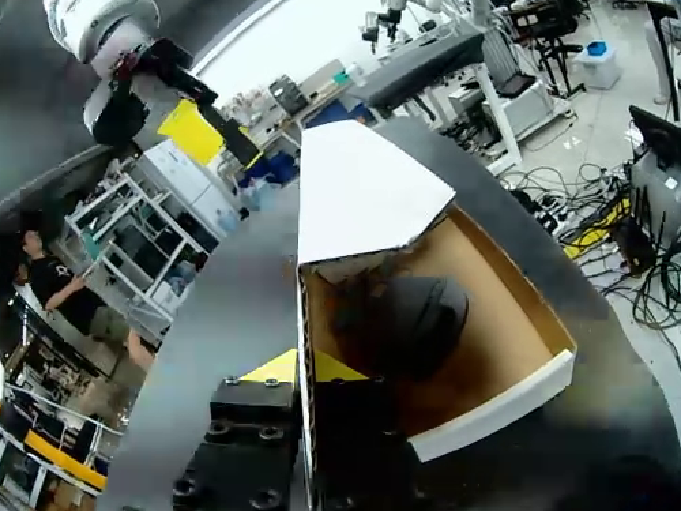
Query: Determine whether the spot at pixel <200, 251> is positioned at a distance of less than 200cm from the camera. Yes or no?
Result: No.
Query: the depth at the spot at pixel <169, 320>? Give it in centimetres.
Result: 265.7cm.
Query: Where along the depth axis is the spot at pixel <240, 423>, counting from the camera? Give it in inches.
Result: 2.8in.
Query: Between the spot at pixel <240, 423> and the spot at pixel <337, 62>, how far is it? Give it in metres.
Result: 4.976m.
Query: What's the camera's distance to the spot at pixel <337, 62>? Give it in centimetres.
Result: 390.6cm.
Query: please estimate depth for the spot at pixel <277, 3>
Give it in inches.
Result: 124.5in.
